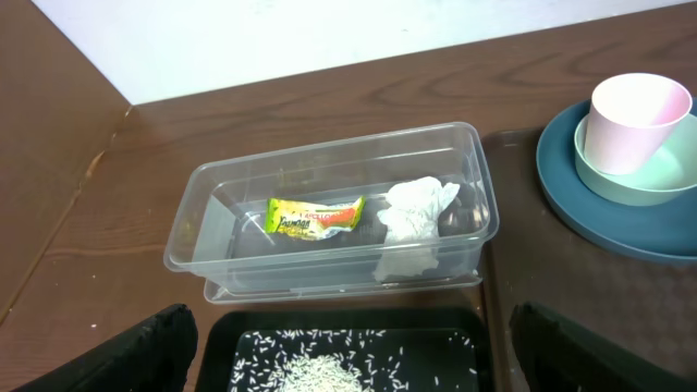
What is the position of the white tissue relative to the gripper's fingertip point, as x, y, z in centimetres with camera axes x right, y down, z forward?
(7.8, -3.3, 30.0)
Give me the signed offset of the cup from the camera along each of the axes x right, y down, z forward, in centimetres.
(27.8, -9.2, 33.7)
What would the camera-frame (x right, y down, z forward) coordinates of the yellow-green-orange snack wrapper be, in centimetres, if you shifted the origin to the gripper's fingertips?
(-4.9, -0.4, 33.0)
